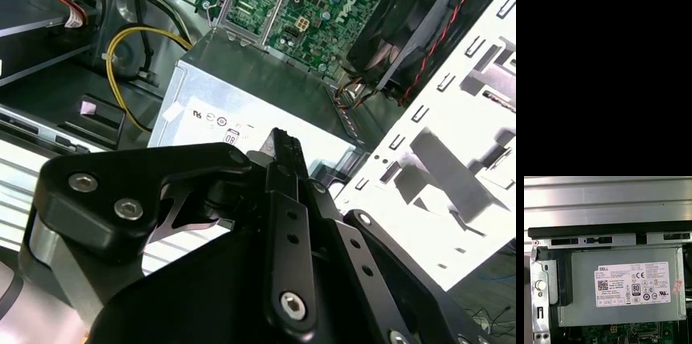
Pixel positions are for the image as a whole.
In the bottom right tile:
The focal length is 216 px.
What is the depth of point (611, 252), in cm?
22.4
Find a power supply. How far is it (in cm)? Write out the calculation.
Position in the image: (630, 285)
Opposite edges: (572, 288), (683, 282)
Apparent size = sqrt((683 - 572)^2 + (288 - 282)^2) = 111 px
Real size ≈ 11.5 cm
Distance from the camera = focal length * real size / apparent size = 216 * 11.5 / 111 = 22.4 cm
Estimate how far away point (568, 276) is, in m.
0.219
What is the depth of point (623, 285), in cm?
22.4
